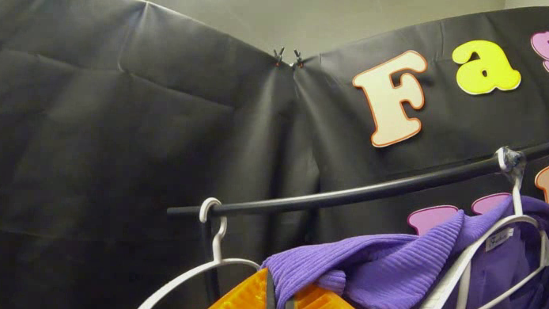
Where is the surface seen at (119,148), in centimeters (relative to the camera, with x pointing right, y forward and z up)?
(-30.0, 42.6, 1.2)

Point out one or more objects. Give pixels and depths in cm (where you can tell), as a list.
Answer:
- black rail (376, 187): 24.0 cm
- purple ribbed garment (399, 265)
- white hanger (490, 272)

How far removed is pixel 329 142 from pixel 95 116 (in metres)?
0.732

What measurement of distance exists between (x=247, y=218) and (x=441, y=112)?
660 millimetres

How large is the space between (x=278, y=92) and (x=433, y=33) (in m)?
0.668

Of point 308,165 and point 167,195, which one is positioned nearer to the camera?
point 167,195

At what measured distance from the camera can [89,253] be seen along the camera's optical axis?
32.2cm

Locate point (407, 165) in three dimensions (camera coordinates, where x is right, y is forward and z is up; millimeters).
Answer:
(395, 682, -40)

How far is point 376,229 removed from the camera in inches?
27.52

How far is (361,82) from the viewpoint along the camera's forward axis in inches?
33.45

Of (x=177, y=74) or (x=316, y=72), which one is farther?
(x=316, y=72)

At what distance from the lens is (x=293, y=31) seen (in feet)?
3.873

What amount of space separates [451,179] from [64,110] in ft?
1.978

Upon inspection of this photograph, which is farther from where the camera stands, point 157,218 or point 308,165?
point 308,165

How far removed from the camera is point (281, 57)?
1032 mm

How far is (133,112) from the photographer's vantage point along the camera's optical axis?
1.533 feet

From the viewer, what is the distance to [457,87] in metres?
0.618

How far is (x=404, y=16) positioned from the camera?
89.0 centimetres
